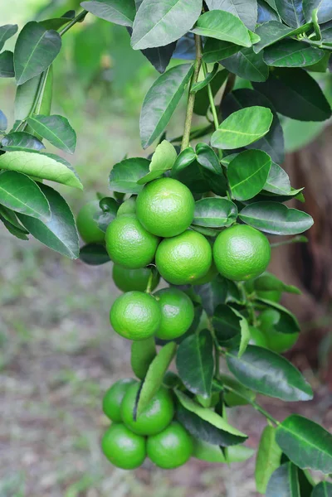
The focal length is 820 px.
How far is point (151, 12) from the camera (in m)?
0.610
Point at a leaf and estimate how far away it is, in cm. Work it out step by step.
Pixel: (269, 374)
Endpoints: (227, 354), (312, 394)
Size in pixels = sqrt((312 - 227)**2 + (394 - 354)**2) = 94 px
Real size ~ 8.4 cm
Distance from the camera = focal length * real size / size in pixels = 820 * 8.4 / 94 = 73.3 cm
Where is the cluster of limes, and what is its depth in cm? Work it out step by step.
Pixel: (144, 429)
Endpoints: (104, 396), (183, 463)
Size in pixels = sqrt((183 - 104)**2 + (463 - 396)**2) = 104 px
Real size ~ 9.5 cm
Distance from the camera = focal length * real size / size in pixels = 820 * 9.5 / 104 = 74.9 cm
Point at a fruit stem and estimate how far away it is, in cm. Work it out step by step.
Pixel: (192, 94)
Endpoints: (183, 149), (199, 36)
Size in pixels = sqrt((199 - 183)**2 + (149 - 36)**2) = 114 px
Real size ~ 8.9 cm
Distance from the camera = focal length * real size / size in pixels = 820 * 8.9 / 114 = 64.0 cm
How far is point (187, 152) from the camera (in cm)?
61.5
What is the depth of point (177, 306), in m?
0.664
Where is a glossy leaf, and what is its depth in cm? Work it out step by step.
Pixel: (163, 102)
Endpoints: (142, 145), (183, 64)
Size in pixels = sqrt((183 - 142)**2 + (145 - 64)**2) = 91 px
Real size ~ 7.1 cm
Distance from the camera = focal length * real size / size in pixels = 820 * 7.1 / 91 = 64.0 cm
